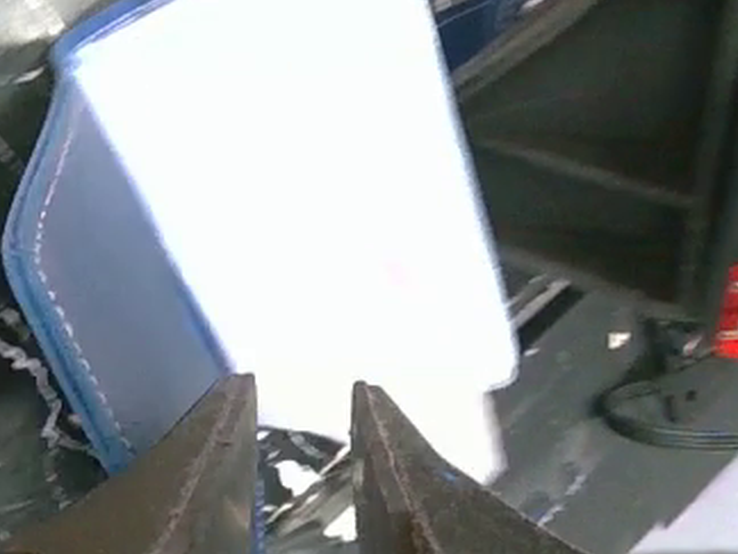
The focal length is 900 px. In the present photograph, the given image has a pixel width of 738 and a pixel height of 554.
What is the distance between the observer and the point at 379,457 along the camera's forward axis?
0.359 ft

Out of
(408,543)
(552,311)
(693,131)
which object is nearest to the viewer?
(408,543)

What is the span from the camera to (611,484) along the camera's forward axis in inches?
13.11

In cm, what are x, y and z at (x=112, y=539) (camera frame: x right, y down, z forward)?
(-2.3, 2.4, 7.9)

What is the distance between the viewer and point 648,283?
0.173 m

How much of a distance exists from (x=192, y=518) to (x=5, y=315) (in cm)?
11.0

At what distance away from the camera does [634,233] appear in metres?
0.178

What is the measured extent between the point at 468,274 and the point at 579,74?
0.047 meters

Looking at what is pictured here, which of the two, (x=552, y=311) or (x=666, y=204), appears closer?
(x=666, y=204)

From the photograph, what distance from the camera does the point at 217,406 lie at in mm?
124

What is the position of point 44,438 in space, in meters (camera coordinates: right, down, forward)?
(-0.072, 0.036, 0.192)

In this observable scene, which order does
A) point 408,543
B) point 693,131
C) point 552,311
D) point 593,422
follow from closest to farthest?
point 408,543
point 693,131
point 552,311
point 593,422

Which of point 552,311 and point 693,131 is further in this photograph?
point 552,311

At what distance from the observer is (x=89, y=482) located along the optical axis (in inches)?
7.95

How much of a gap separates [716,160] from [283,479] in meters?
0.139

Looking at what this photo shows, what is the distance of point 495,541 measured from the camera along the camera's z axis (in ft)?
0.266

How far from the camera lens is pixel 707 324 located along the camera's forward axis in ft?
0.519

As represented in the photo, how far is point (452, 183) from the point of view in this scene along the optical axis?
0.183 metres

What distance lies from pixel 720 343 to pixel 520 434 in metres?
0.145

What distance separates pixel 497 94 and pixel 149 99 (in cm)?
6.9

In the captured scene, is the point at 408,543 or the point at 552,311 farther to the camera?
the point at 552,311

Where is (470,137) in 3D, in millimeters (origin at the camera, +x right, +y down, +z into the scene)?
(20, -28, 184)
